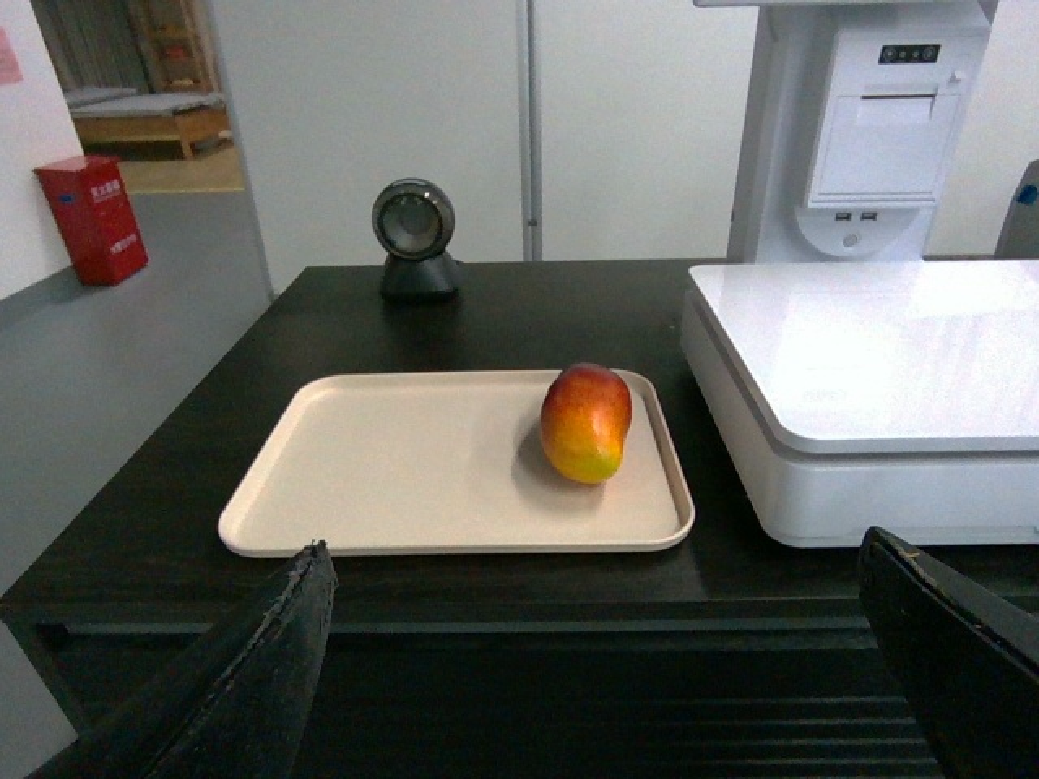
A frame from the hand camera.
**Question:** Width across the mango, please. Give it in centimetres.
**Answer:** 5.9cm.

